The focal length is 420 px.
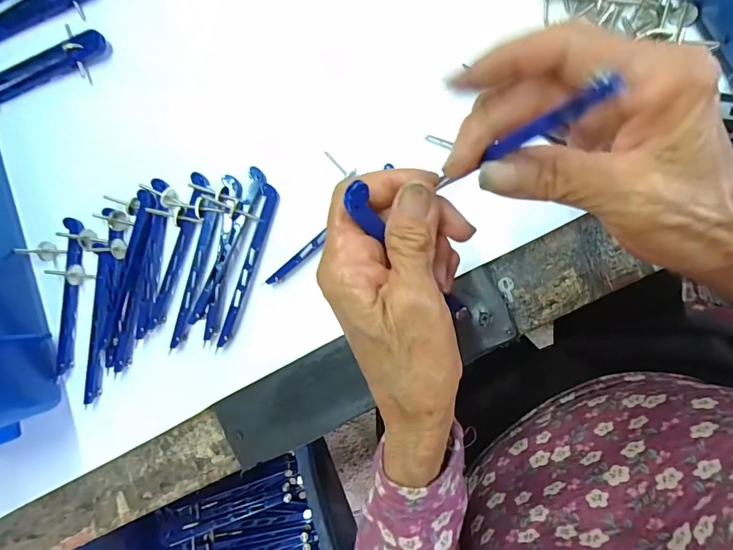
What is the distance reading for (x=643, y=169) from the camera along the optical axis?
0.425 feet

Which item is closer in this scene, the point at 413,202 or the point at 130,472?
the point at 413,202

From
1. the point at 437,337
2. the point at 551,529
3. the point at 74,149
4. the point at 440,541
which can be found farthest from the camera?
the point at 74,149

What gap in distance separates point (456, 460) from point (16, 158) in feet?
1.356

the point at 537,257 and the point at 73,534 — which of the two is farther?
the point at 73,534

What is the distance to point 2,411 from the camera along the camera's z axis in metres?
0.301

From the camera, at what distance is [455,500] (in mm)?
201

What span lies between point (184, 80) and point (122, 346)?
0.220m

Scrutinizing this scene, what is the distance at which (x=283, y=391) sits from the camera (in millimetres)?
304

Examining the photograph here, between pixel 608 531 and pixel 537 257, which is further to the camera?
pixel 537 257

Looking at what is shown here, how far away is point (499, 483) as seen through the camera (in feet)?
0.896

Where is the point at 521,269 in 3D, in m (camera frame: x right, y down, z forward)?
(0.106, -0.004, 0.271)

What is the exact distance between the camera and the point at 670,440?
214mm

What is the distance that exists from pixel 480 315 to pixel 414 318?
12.4 centimetres

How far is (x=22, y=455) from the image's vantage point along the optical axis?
37.6 cm

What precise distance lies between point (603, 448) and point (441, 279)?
0.532ft

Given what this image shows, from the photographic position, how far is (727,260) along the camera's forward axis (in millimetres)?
137

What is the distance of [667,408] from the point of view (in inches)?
9.11

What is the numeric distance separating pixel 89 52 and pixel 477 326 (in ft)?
1.216

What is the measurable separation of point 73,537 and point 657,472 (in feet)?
1.386

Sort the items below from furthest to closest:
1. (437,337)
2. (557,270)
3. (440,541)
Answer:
(557,270) > (440,541) > (437,337)

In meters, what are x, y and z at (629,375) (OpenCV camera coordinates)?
(0.216, 0.082, 0.317)

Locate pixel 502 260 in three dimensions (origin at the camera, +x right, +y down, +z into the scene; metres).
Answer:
(0.094, -0.010, 0.274)
